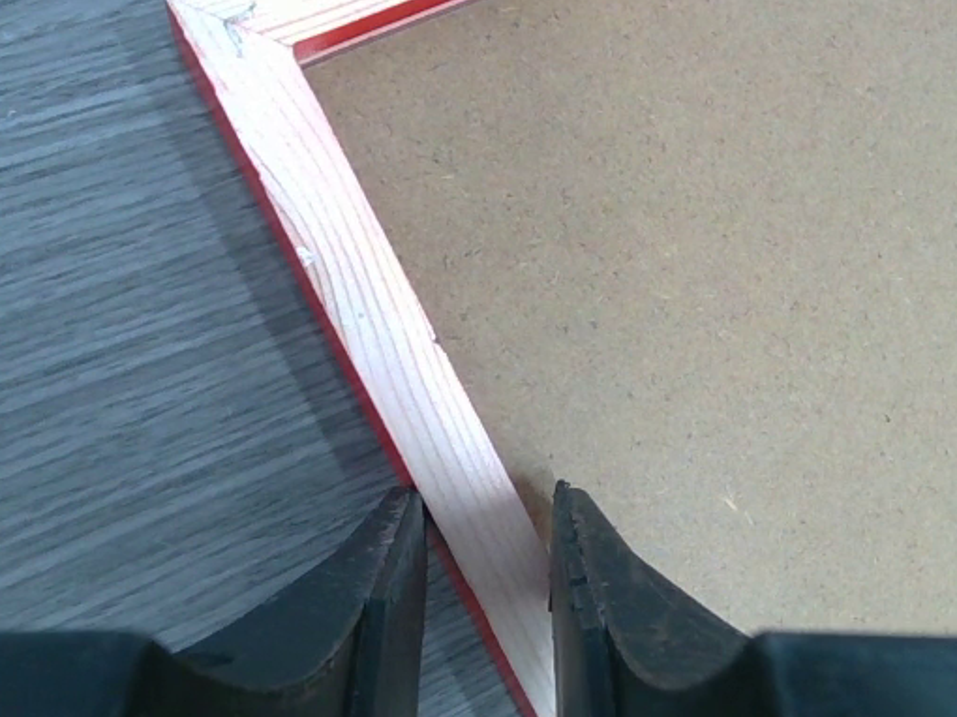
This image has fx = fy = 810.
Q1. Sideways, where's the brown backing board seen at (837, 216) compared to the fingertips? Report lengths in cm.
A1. From here, 7.6 cm right.

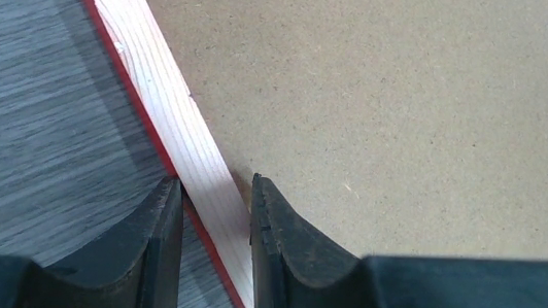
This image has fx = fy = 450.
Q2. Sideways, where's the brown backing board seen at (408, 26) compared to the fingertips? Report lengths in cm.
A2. From here, 7.8 cm right.

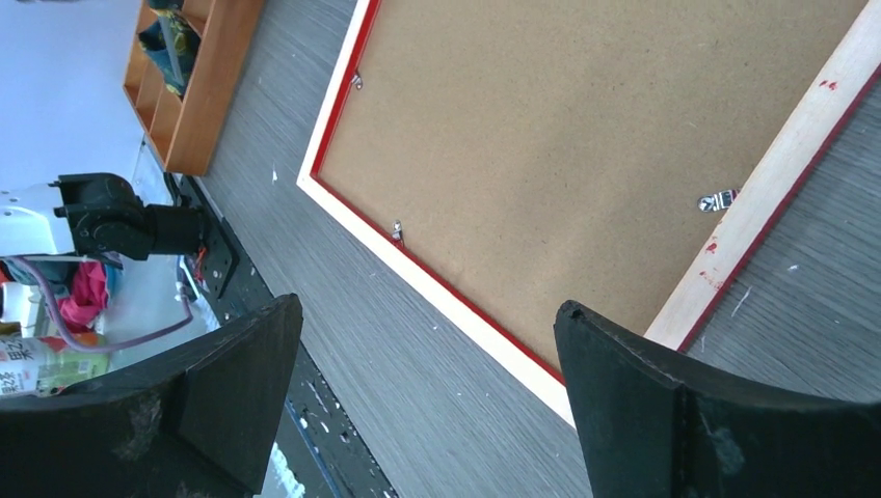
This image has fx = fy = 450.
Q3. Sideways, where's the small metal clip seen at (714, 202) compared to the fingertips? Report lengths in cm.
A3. From here, 13.3 cm right.

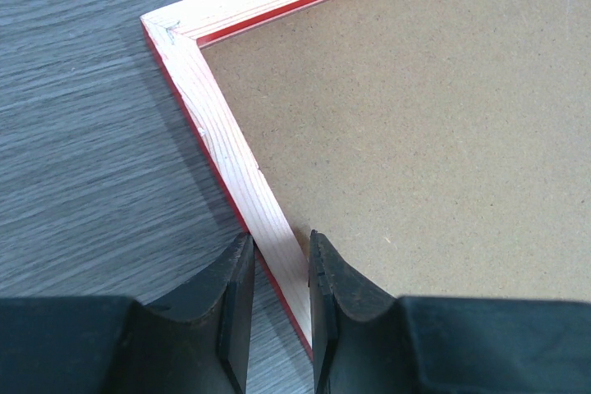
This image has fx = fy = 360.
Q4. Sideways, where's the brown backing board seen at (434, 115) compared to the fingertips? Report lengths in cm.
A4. From here, 7.6 cm right.

